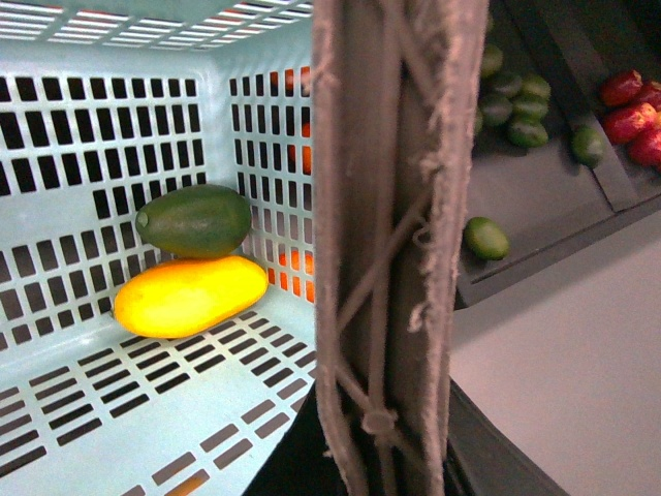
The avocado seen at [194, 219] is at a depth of 29.4 cm.
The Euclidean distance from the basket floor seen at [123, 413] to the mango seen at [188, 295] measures 8.5 cm.
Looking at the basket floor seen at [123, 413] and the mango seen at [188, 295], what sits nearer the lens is the basket floor.
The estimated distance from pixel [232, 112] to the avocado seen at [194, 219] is 10.1 cm.
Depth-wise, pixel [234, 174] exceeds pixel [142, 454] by 10.9 cm.
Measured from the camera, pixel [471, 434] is 6.4 cm away.
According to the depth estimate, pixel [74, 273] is 30.1 cm from the camera.
